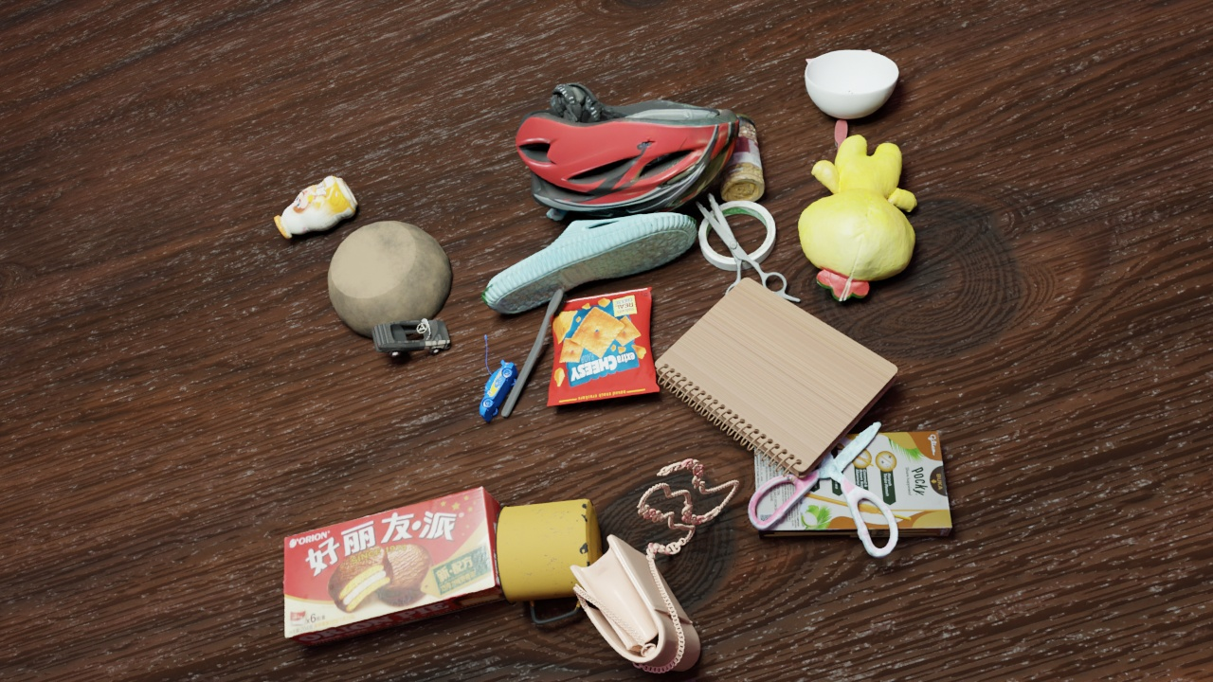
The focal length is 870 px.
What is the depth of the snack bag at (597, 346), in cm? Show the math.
Edges: (603, 294), (602, 399)
Actual size across the view ≈ 12.5 cm
Apparent size = √((603 - 602)² + (399 - 294)²) = 105 px
Depth = focal length × actual size / apparent size = 870 × 12.5 / 105 = 103.6 cm
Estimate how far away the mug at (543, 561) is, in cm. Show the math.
Edges: (545, 502), (545, 624)
Actual size across the view ≈ 12.6 cm
Apparent size = 624 - 502 = 122 px
Depth = focal length × actual size / apparent size = 870 × 12.6 / 122 = 89.9 cm
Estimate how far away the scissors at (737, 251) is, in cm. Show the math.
Edges: (696, 204), (799, 302)
Actual size across the view ≈ 16.9 cm
Apparent size = √((799 - 696)² + (302 - 204)²) = 142 px
Depth = focal length × actual size / apparent size = 870 × 16.9 / 142 = 103.5 cm
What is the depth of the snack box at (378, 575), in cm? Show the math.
Edges: (283, 596), (495, 541)
Actual size across the view ≈ 23.7 cm
Apparent size = √((495 - 283)² + (596 - 541)²) = 219 px
Depth = focal length × actual size / apparent size = 870 × 23.7 / 219 = 94.2 cm
